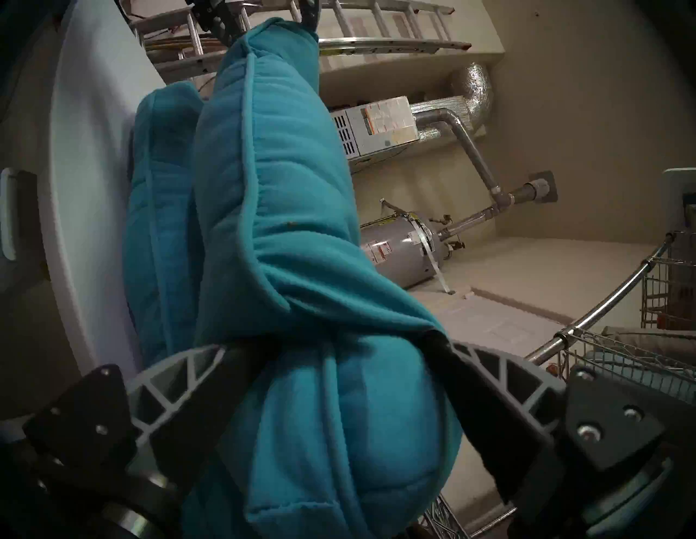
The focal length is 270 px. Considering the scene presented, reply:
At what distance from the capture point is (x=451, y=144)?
107.49 inches

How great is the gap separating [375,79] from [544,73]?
4.625ft

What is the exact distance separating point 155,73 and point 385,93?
2.435 m

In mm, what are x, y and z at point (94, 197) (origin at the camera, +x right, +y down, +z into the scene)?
(-201, -52, 177)

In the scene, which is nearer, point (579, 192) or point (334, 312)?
point (334, 312)

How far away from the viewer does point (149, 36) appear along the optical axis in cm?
125.2

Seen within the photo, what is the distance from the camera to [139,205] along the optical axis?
0.196 meters

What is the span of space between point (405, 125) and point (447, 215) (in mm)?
1222

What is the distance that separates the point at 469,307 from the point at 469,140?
133.5 cm

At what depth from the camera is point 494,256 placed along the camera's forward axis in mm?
2397

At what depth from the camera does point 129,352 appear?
0.553 feet

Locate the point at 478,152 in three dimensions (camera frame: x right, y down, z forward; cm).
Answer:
(109.5, -90.2, 204.9)

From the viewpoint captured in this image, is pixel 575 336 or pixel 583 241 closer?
pixel 575 336

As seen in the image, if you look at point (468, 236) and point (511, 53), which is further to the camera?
point (468, 236)

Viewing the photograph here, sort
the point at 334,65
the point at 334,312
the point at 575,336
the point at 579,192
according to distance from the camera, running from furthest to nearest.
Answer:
1. the point at 579,192
2. the point at 334,65
3. the point at 575,336
4. the point at 334,312

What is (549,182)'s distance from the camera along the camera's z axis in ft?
6.977

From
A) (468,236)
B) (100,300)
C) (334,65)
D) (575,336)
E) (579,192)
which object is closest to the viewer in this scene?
(100,300)

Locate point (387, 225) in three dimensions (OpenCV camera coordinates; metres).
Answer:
(0.357, -0.323, 2.230)

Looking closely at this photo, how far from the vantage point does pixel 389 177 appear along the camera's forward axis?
8.587 ft

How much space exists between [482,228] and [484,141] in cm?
93.8

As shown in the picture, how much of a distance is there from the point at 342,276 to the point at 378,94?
2739 millimetres

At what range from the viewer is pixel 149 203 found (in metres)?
0.193

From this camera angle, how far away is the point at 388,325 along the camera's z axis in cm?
9.8
